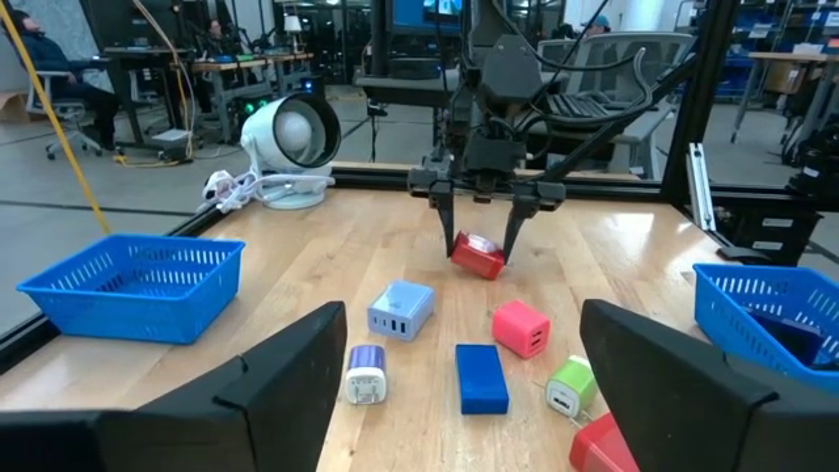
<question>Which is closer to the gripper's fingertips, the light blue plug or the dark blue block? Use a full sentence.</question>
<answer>Of the light blue plug and the dark blue block, the fingers are closer to the dark blue block.</answer>
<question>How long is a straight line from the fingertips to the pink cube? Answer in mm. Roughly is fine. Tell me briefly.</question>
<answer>The pink cube sits 268 mm from the gripper's fingertips.</answer>
